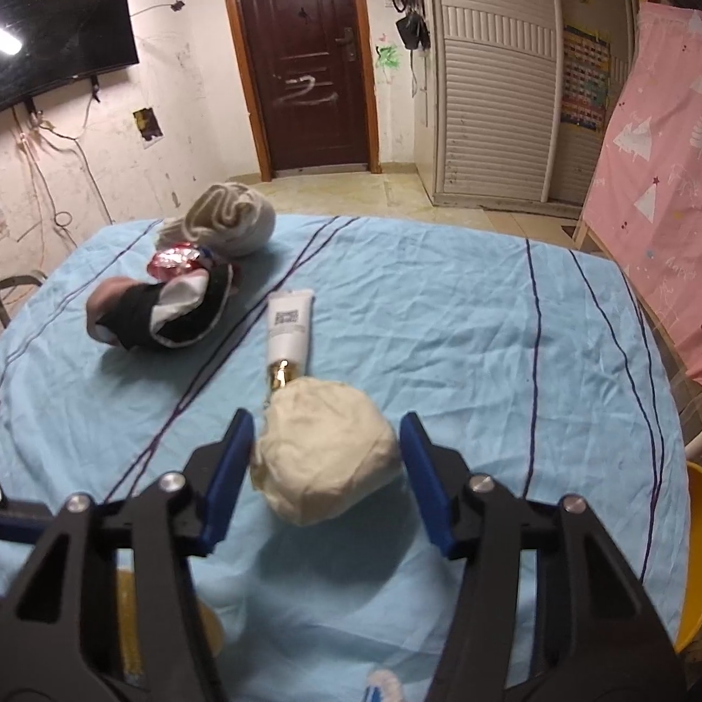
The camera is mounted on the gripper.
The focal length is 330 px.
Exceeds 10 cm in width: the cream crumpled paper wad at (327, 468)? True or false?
false
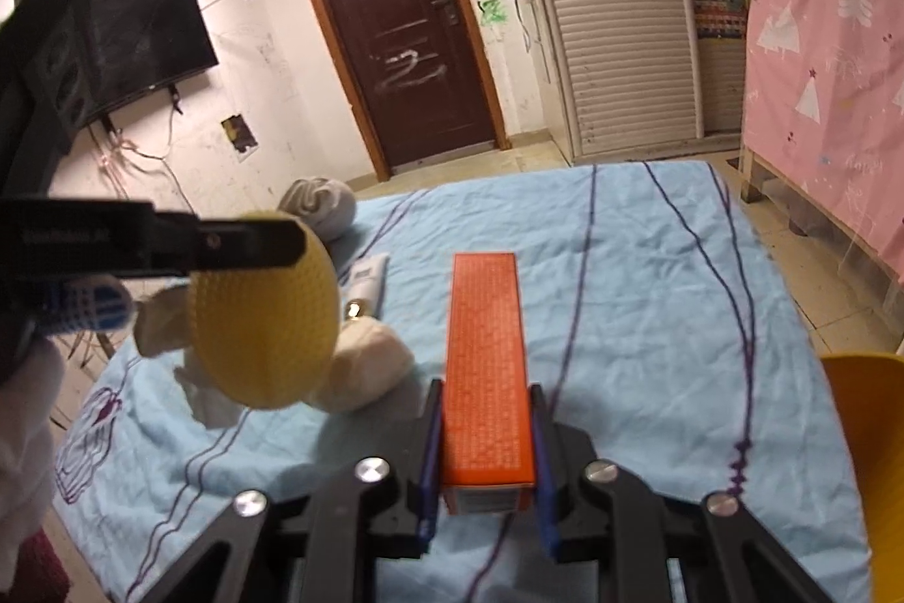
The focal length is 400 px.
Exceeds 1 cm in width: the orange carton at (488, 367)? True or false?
true
